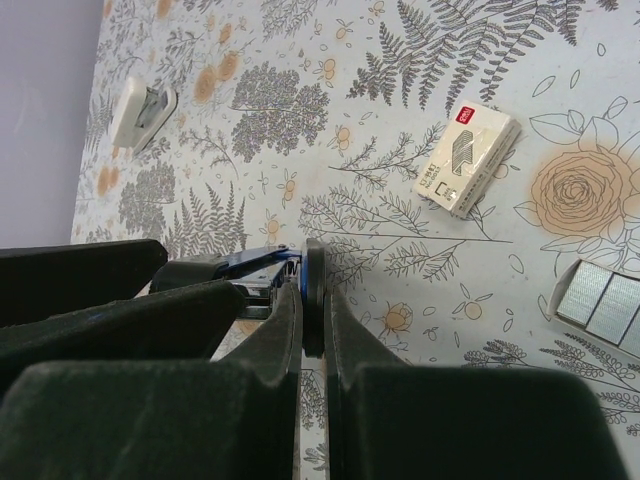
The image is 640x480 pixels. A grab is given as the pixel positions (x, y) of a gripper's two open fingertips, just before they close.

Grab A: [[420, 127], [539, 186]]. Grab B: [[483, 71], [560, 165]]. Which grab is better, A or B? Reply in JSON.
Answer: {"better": "A", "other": "slips"}

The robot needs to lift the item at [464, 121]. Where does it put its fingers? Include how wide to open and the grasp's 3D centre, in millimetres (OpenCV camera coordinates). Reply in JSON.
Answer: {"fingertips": [[430, 143], [512, 183]], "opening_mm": 53, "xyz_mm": [81, -45, 213]}

